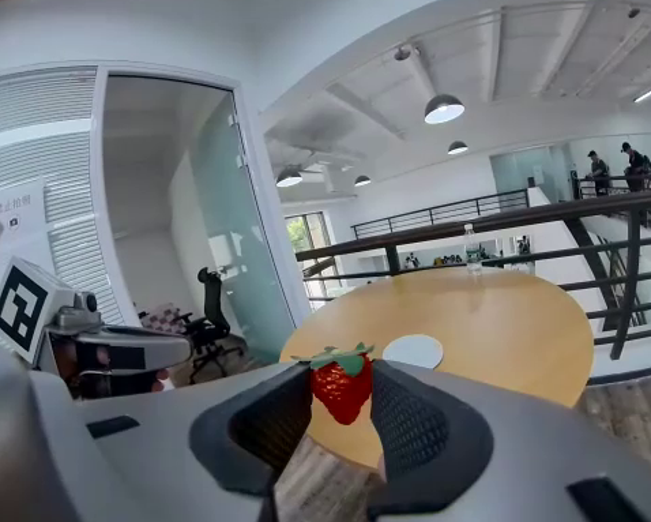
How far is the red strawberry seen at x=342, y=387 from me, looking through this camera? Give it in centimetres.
About 9.9 centimetres
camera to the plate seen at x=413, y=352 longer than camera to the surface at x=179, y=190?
No
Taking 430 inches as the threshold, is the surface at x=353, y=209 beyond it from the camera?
No
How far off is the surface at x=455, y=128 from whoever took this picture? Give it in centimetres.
About 469.9 centimetres
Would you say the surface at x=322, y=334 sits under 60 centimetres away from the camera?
No
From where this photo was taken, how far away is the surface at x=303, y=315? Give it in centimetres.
About 154.8 centimetres
